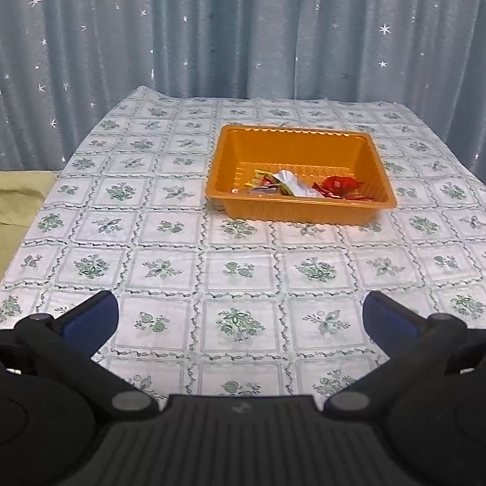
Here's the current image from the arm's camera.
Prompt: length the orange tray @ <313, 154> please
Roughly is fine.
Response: 27 centimeters.

